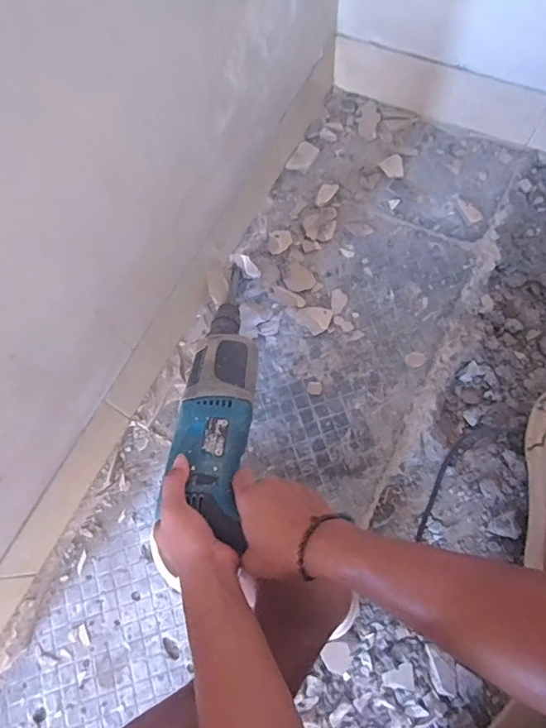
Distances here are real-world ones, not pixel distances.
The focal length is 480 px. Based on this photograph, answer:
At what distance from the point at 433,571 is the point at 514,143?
760 millimetres

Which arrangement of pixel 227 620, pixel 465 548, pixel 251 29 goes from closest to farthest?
pixel 227 620
pixel 251 29
pixel 465 548

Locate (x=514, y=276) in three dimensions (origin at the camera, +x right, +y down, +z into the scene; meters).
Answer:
(0.392, -0.142, 0.778)

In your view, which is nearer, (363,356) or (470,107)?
(363,356)

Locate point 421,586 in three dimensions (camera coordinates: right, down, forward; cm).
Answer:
(11.6, 17.4, 37.4)

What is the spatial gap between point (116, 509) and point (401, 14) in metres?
0.844

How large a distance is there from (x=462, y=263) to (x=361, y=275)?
162 millimetres

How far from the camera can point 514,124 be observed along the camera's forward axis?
31.47 inches

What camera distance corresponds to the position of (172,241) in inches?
24.00

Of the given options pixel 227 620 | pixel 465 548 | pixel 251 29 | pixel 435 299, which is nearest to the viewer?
pixel 227 620

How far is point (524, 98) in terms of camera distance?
756 mm

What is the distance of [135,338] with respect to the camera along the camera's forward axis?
61.5 centimetres

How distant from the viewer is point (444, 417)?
2.347 feet

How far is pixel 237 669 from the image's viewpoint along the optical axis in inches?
14.71

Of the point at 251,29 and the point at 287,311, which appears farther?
the point at 287,311

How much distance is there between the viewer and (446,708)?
58.5 centimetres

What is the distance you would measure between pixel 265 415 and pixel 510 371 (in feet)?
1.228

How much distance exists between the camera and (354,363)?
72.2cm

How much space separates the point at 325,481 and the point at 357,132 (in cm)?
61.6

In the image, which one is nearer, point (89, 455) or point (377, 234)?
point (89, 455)

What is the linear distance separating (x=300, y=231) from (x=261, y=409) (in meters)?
0.308

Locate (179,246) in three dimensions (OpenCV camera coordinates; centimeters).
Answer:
(-12.3, -15.5, 63.1)

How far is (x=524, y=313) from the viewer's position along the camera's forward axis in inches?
29.69
